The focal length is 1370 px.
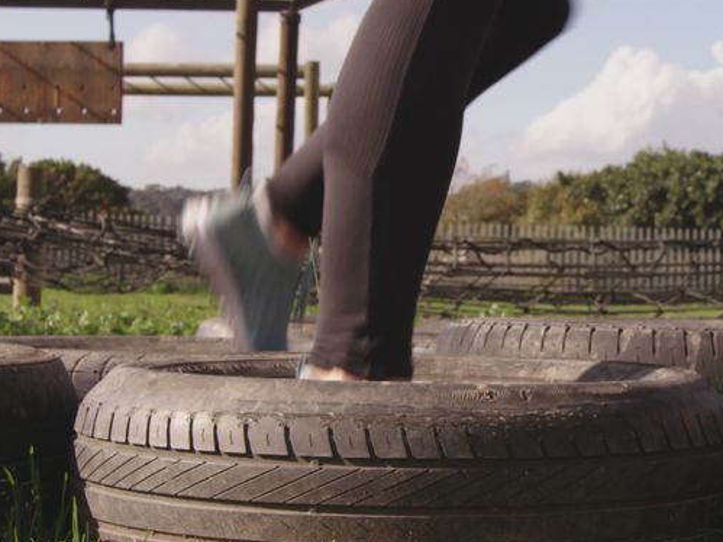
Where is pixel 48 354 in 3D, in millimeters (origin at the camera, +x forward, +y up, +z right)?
(2829, -166, -619)

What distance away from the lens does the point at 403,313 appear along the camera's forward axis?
89.8 inches

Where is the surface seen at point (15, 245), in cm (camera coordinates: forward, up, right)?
(894, 16, -216)

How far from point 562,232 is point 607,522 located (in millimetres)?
30950

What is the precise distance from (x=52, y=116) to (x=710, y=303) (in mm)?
6179

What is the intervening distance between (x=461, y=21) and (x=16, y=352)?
116 cm

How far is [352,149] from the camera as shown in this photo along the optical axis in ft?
7.41

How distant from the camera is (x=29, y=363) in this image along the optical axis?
258cm

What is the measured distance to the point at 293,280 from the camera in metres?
2.96

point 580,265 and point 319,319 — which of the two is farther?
point 580,265

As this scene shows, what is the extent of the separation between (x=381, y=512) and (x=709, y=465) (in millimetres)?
574

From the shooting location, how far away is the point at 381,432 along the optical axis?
1.89 m

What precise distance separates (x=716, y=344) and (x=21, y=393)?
4.48ft

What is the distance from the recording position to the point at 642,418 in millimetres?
1997

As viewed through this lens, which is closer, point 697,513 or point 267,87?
point 697,513

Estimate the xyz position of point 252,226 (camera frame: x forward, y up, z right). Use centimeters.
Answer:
(282, 9, -22)

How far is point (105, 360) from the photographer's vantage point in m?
3.26

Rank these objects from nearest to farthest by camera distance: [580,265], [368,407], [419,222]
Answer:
1. [368,407]
2. [419,222]
3. [580,265]

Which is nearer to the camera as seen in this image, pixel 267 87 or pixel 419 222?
pixel 419 222

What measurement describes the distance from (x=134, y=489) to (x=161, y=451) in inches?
3.5

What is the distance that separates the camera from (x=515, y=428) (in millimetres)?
1905

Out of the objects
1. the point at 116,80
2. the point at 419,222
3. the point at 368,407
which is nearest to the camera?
the point at 368,407

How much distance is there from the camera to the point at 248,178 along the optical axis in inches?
117
